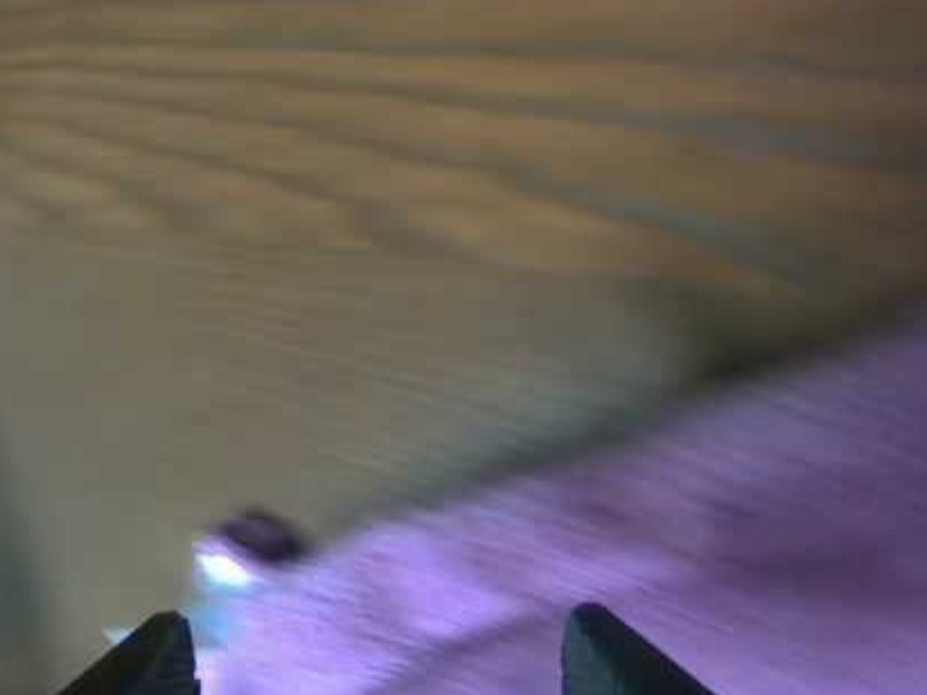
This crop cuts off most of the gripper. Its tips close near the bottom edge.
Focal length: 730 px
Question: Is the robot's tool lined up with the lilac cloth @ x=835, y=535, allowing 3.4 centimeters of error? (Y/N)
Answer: N

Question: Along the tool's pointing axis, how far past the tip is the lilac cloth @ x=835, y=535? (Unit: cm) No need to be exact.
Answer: Roughly 3 centimeters

